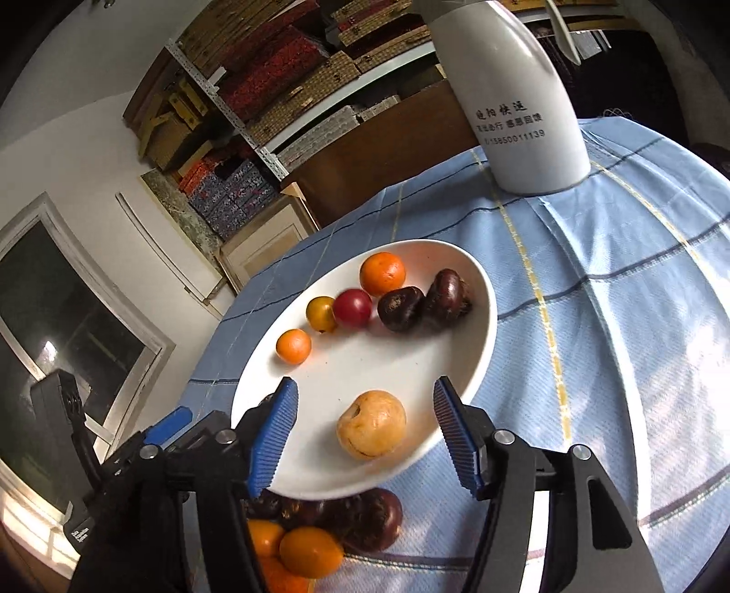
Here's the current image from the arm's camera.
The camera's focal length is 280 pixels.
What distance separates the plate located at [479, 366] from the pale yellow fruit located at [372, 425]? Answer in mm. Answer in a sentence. From the plate located at [479, 366] to the pale yellow fruit located at [372, 425] it is 65 millimeters.
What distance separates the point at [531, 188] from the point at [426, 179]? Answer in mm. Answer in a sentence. From the point at [531, 188] to the point at [426, 179] it is 247 millimeters.
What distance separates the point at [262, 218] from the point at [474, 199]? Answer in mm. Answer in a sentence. From the point at [262, 218] to the point at [474, 199] it is 1115 millimeters.
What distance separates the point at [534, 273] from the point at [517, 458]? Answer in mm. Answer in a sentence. From the point at [534, 273] to the point at [517, 458] it is 178 millimeters.
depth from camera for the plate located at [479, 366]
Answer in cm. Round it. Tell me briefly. The plate located at [479, 366] sits 14 centimeters from the camera.
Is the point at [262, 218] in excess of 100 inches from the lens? no
